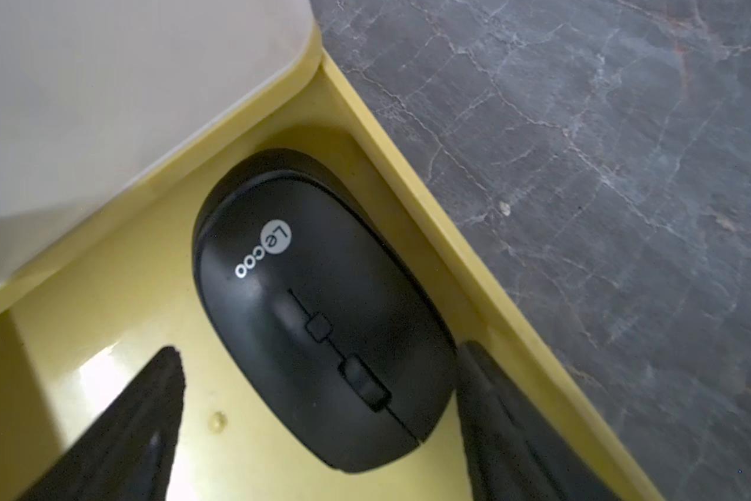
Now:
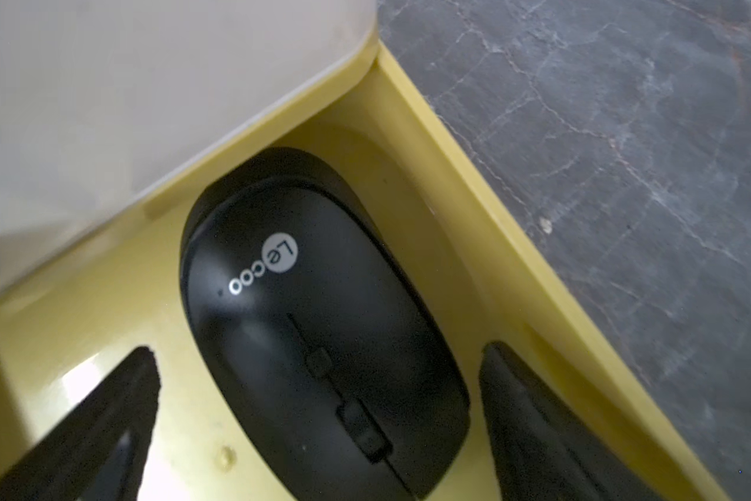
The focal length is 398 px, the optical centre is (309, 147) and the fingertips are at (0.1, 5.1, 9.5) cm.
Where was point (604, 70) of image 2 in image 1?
[558, 66]
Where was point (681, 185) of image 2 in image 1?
[628, 168]
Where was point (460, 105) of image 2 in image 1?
[429, 102]
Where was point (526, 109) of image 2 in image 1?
[487, 104]
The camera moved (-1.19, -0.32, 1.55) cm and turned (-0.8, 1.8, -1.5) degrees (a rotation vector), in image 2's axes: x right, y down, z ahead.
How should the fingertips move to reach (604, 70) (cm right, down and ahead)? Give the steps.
Match in image 1: (558, 66)
Lens distortion: small
Corrected for the turn = (558, 66) rotated by (0.8, -1.8, 1.5) degrees = (544, 68)
Disparity in x = 544 - 604 = -60 px
Pixels from centre = 544 - 309 = 235 px
Depth = (focal length × move right - pixels from centre × move ahead) / disparity = (398 × (-1.19) - 235 × 1.55) / (-60) = (-473.62 - 364.25) / (-60) = -837.87 / (-60) = 14.0 cm
Right of the camera ≈ 10.4 cm
Down from the camera ≈ -2.5 cm
Offset = (right, down, depth) - fingertips = (10.4, -2.5, 14.0) - (0.1, 5.1, 9.5) = (10.3, -7.6, 4.5) cm
Would closing now pinch that exact spot? no
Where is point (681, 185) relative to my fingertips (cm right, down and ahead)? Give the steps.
Match in image 1: (628, 168)
Lens distortion: small
Corrected for the turn = (628, 168) rotated by (0.8, -1.8, 1.5) degrees = (607, 170)
Disparity in x = 607 - 681 = -74 px
Pixels from centre = 607 - 309 = 298 px
Depth = (focal length × move right - pixels from centre × move ahead) / disparity = (398 × (-1.19) - 298 × 1.55) / (-74) = (-473.62 - 461.9) / (-74) = -935.52 / (-74) = 12.6 cm
Right of the camera = (x - centre x) × depth / focal length = (681 - 309) × 12.6 / 398 = 11.8 cm
Down from the camera = (y - centre y) × depth / focal length = (185 - 147) × 12.6 / 398 = 1.2 cm
Offset = (right, down, depth) - fingertips = (11.8, 1.2, 12.6) - (0.1, 5.1, 9.5) = (11.7, -3.9, 3.1) cm
Would closing now pinch that exact spot? no
